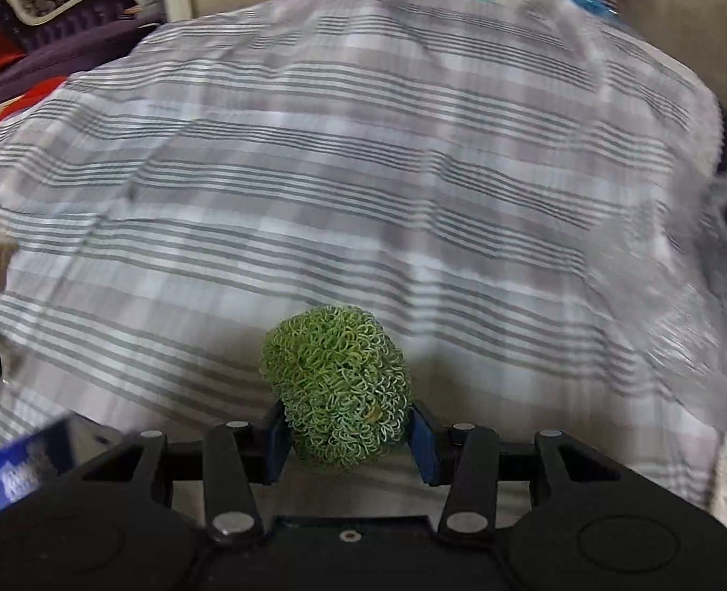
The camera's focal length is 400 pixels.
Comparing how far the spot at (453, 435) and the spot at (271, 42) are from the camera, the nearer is the spot at (453, 435).
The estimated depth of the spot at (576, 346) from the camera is 24.0 centimeters.
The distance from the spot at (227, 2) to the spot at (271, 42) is 34.2 centimeters.
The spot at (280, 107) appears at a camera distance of 40.2 centimeters.
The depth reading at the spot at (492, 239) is 29.4 centimeters.
